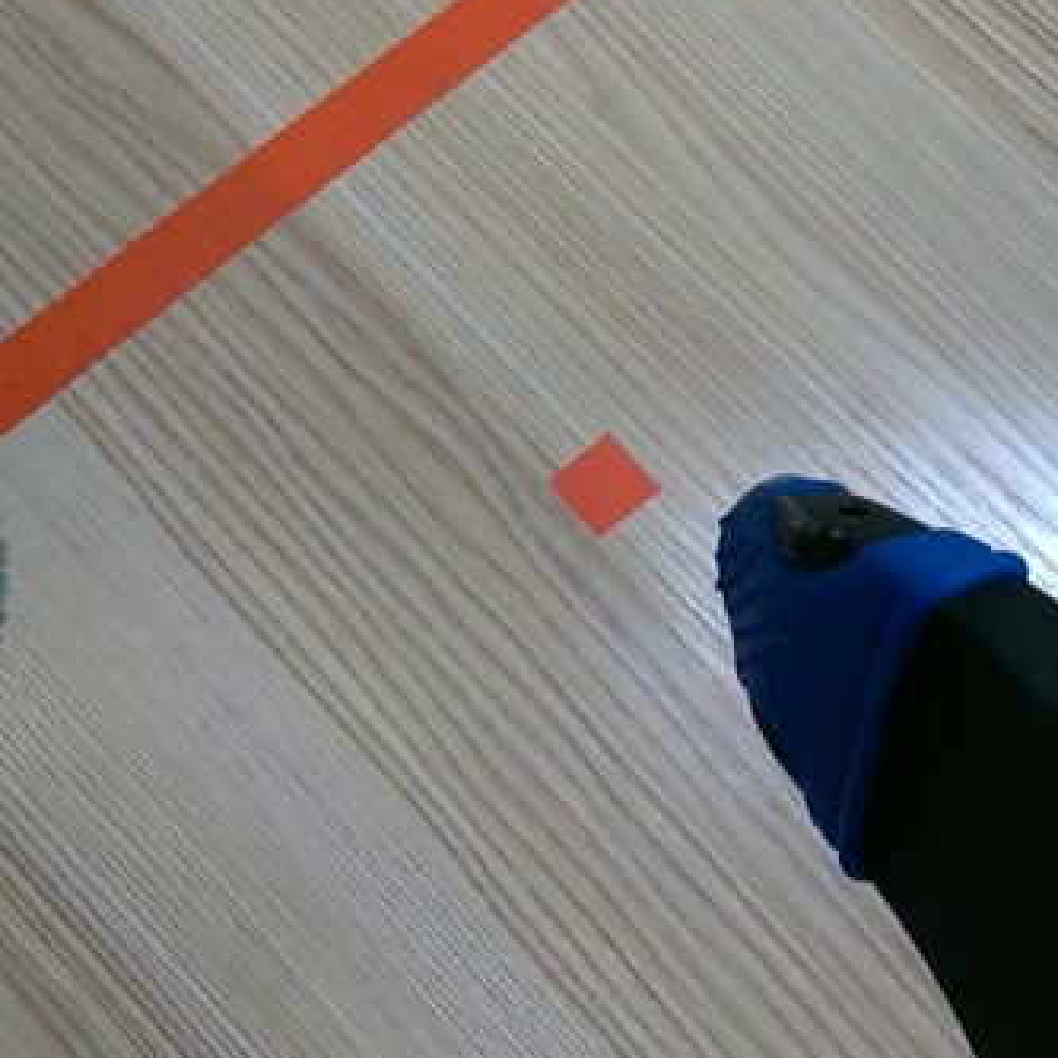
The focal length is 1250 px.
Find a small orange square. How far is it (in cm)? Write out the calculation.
Pixel: (602, 481)
Edge pixels: (573, 513), (633, 460)
Apparent span = sqrt((633 - 573)^2 + (513 - 460)^2) = 80 px
Actual span: about 2.0 cm
Distance = focal length * actual span / apparent span = 1250 * 2.0 / 80 = 31.2 cm
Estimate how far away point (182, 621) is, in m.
0.293
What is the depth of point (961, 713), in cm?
9.4
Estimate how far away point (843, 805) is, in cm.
10.9
